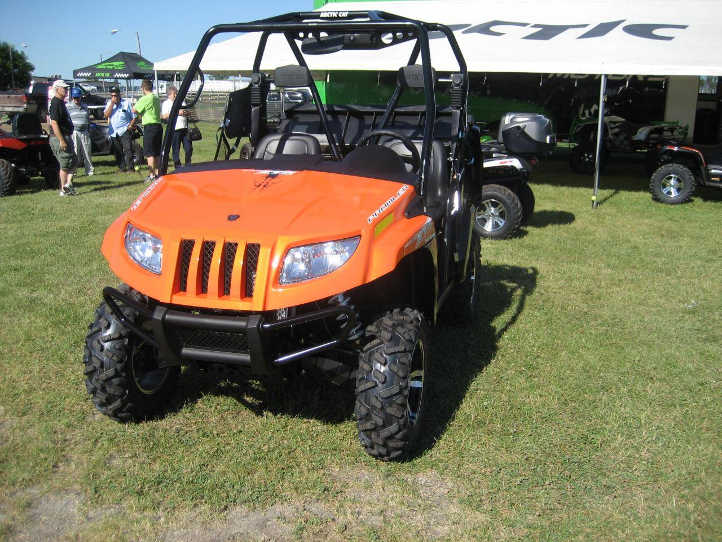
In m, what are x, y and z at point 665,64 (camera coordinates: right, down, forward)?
(4.40, -2.98, 9.05)

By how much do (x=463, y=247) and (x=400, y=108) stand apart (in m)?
1.41

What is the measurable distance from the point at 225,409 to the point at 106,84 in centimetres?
5416

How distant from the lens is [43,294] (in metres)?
5.23

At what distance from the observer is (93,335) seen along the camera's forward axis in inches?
118

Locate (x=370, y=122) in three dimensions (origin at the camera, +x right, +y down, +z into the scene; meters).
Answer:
(0.08, -1.14, 4.84)

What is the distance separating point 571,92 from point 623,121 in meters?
2.60

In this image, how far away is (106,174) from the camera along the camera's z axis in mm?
12242

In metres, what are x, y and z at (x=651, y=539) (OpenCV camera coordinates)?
(1.17, 1.08, 2.52)

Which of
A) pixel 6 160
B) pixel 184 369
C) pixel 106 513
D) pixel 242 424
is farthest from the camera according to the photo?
pixel 6 160

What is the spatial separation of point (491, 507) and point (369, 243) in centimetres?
124

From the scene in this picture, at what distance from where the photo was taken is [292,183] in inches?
122

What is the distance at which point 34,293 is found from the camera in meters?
5.25

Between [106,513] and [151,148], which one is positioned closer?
[106,513]

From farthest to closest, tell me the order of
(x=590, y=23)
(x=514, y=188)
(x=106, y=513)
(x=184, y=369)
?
1. (x=590, y=23)
2. (x=514, y=188)
3. (x=184, y=369)
4. (x=106, y=513)

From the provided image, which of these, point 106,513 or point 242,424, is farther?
point 242,424

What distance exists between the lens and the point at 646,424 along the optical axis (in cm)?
338

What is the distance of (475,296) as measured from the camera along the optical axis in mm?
4695

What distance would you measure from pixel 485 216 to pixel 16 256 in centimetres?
518

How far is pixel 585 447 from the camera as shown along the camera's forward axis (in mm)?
3148

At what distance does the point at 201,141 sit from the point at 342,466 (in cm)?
1685

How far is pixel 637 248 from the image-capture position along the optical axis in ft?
23.8

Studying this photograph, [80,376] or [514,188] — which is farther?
[514,188]
